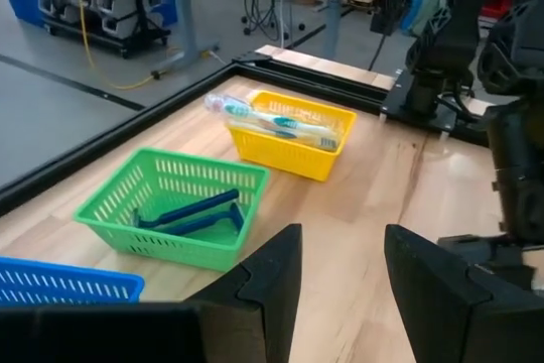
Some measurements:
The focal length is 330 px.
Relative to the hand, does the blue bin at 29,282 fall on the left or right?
Left.

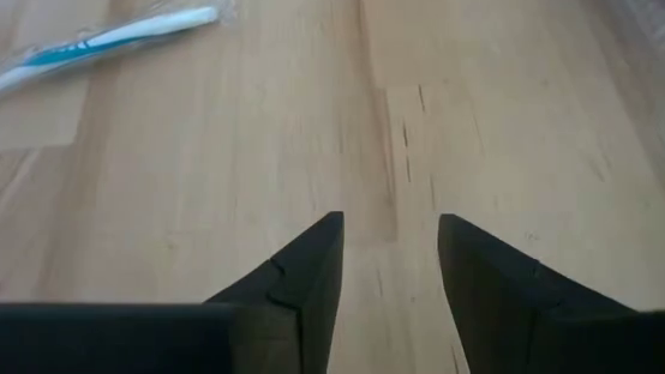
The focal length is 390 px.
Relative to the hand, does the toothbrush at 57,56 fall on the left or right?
Left.

